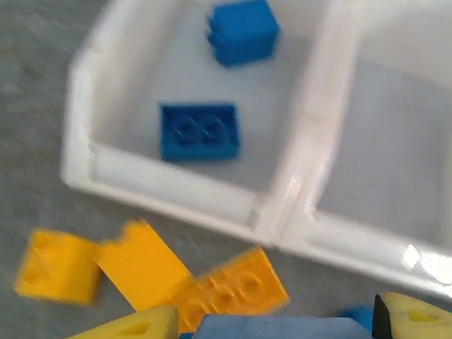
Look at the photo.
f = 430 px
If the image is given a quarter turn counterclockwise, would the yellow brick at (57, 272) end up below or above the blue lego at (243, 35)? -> below
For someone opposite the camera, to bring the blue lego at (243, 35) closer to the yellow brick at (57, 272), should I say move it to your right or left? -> right
